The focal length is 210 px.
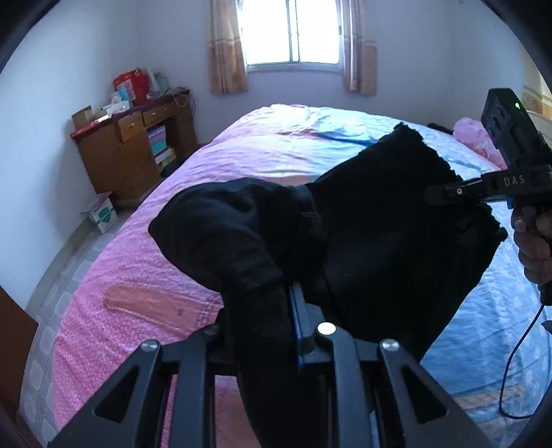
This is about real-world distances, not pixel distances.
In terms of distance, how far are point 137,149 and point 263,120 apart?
1088mm

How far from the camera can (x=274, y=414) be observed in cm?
6.3

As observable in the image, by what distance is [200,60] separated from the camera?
1572 mm

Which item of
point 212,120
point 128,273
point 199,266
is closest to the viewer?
point 199,266

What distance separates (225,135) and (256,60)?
1.782 m

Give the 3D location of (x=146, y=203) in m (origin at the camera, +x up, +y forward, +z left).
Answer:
(0.059, 0.340, 0.228)

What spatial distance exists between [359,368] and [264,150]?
463 millimetres

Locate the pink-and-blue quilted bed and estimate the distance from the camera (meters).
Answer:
(137, 275), 0.215 meters

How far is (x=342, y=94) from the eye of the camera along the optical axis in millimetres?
1680

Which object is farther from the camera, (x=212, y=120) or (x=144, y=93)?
(x=212, y=120)

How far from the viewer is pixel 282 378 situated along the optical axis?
0.068m

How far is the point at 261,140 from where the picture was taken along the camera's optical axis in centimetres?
51.4

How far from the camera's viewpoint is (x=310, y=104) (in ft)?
5.954

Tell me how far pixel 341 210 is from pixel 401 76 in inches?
93.56

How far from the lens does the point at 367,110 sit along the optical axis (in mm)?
1713

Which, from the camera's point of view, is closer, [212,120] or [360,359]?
[360,359]

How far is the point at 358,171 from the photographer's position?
0.538ft

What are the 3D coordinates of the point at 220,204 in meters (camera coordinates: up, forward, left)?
(0.016, 0.106, 0.025)
